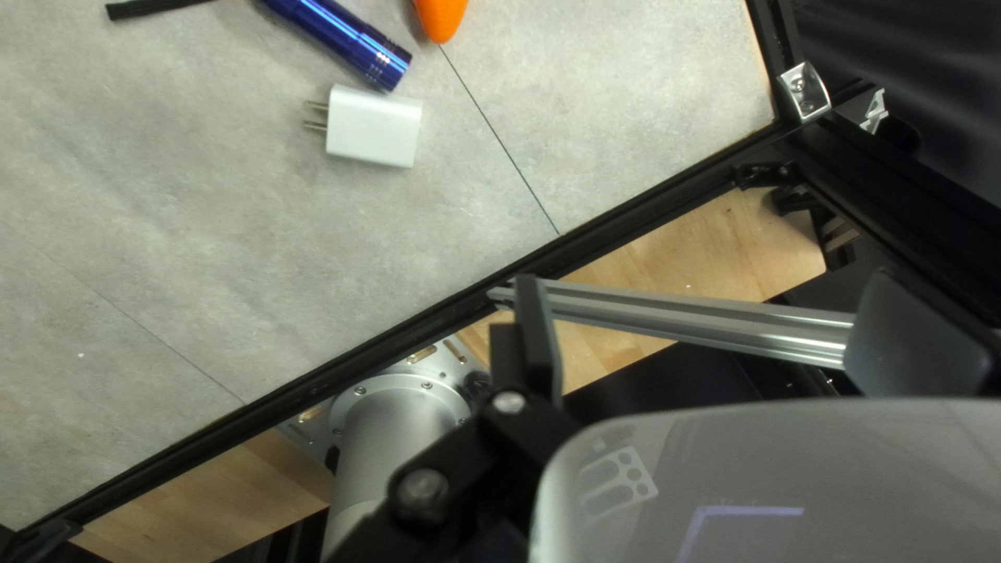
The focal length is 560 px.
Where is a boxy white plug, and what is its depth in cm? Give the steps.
Pixel: (370, 127)
Edges: (355, 158), (367, 92)
Size in pixels = √((367 - 355)² + (158 - 92)²) = 67 px
Real size ≈ 3.8 cm
Depth = focal length × real size / size in pixels = 560 × 3.8 / 67 = 31.8 cm
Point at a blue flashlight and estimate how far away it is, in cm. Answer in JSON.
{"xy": [383, 55], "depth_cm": 30.8}
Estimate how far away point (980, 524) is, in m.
0.065
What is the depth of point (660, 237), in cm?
41.3
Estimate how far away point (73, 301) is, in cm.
40.6
